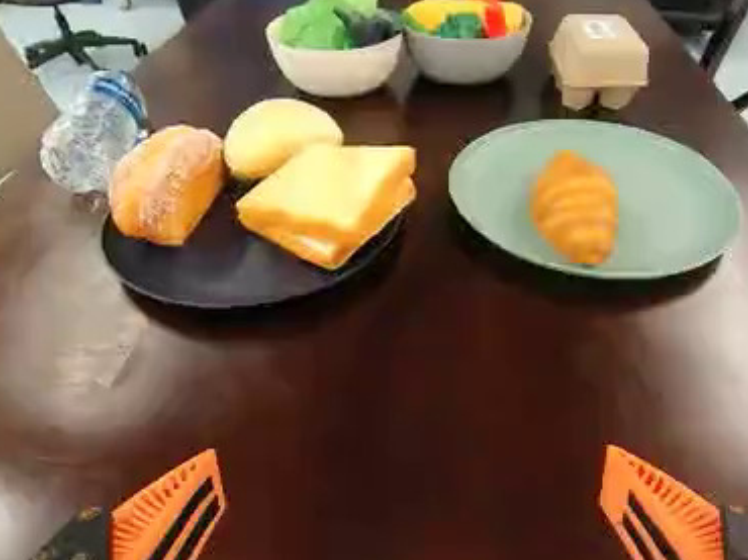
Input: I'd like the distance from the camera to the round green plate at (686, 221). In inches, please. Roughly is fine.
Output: About 16 in.
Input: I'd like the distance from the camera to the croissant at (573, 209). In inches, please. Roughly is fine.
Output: About 15 in.
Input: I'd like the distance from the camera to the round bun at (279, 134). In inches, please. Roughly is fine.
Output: About 17 in.
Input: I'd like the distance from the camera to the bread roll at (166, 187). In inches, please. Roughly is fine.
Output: About 15 in.
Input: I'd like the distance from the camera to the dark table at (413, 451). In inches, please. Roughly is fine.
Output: About 11 in.
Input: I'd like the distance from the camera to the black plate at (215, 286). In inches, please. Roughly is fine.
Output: About 15 in.
